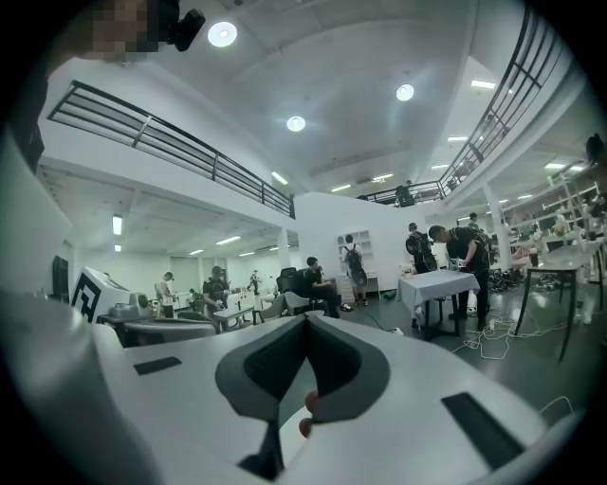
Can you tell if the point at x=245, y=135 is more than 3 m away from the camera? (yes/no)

Yes.

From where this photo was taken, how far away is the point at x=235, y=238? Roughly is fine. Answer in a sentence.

From the lens, the point at x=235, y=238 is about 4.5 m away.

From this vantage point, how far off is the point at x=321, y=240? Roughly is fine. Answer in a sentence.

In camera coordinates, the point at x=321, y=240 has a depth of 4.7 m.

